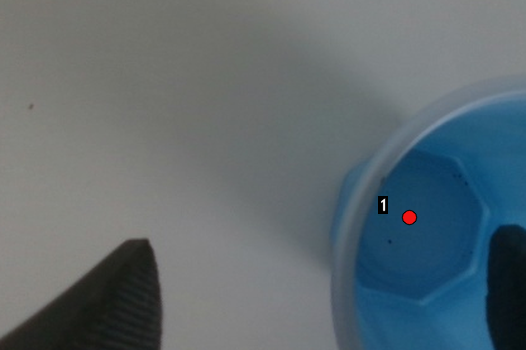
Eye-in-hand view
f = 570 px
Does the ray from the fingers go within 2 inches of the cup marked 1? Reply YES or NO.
YES
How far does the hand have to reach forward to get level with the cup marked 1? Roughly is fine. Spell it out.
Two inches
